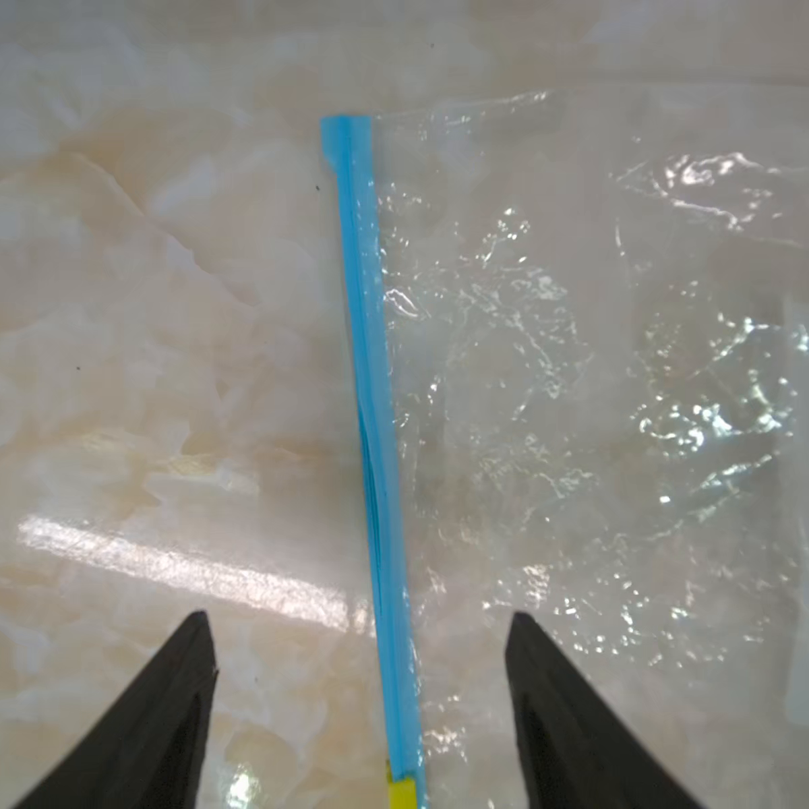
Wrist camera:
In this image, how far are the gripper's fingertips from the blue zipper strip?
Answer:
134 mm
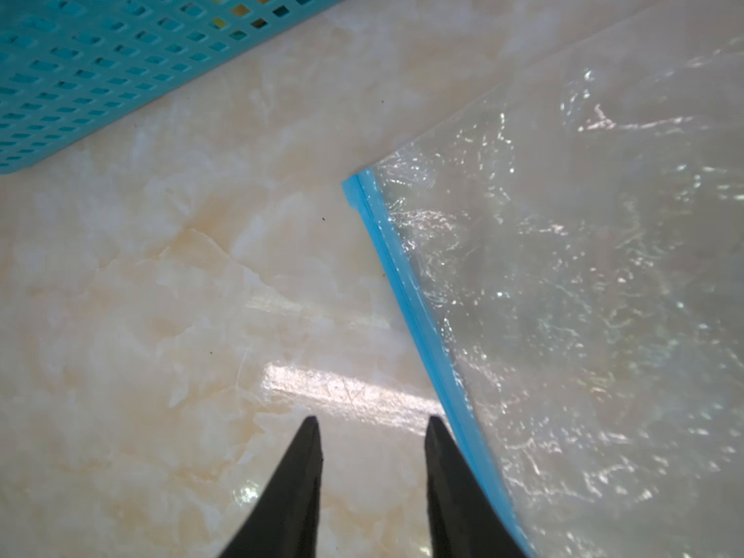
In this image, how far are the gripper's fingertips from the blue zipper strip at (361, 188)?
Answer:
93 mm
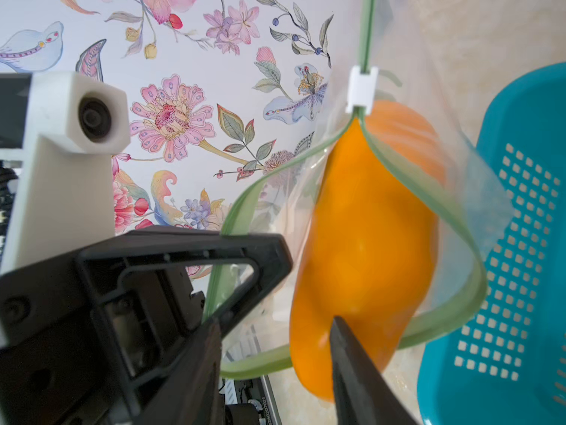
In this image, how far are the gripper's fingertips from the teal basket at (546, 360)?
Answer:
254 mm
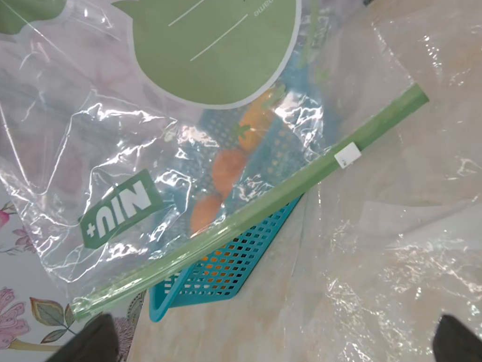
In this image, how far are the gripper's fingertips from the teal basket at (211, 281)?
Answer:
332 mm
